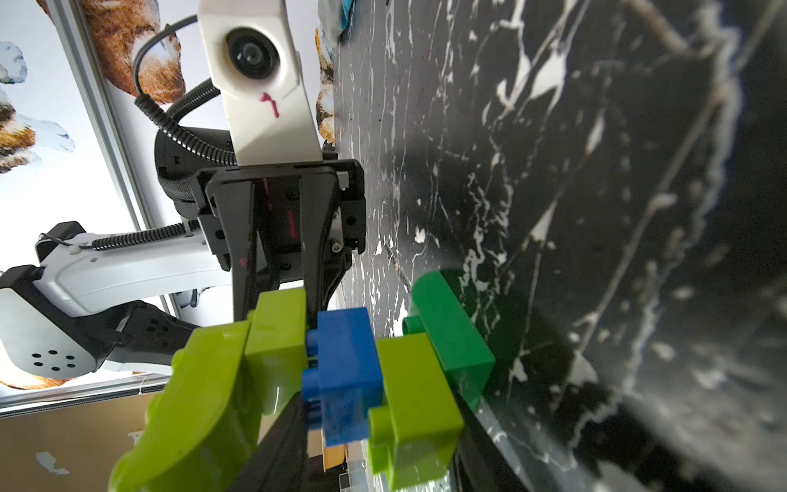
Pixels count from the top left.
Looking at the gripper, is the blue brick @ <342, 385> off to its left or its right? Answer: Left.
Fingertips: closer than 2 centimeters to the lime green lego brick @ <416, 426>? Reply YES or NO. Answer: NO.
